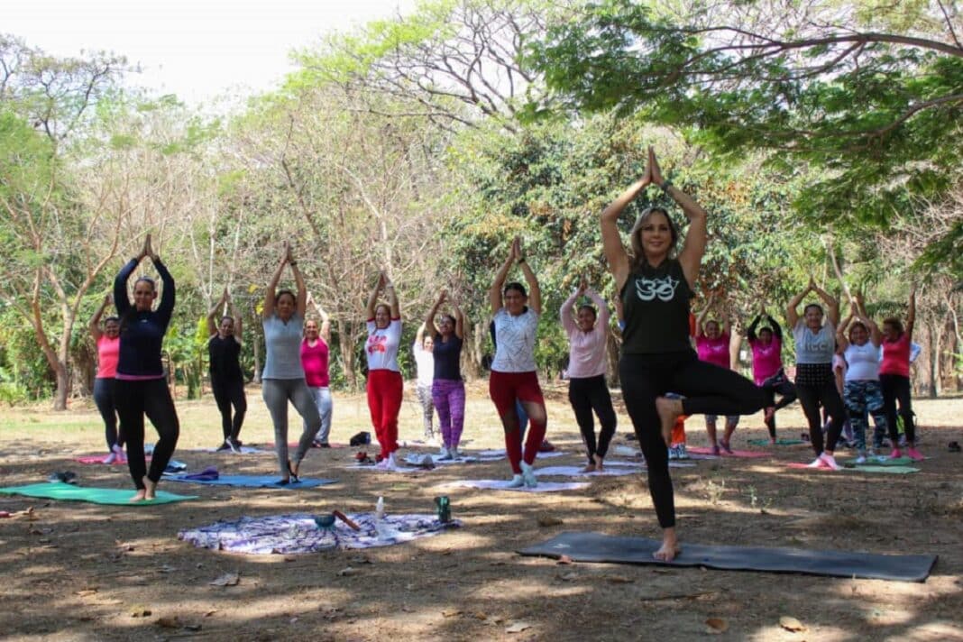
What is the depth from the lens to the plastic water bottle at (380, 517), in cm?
737.9
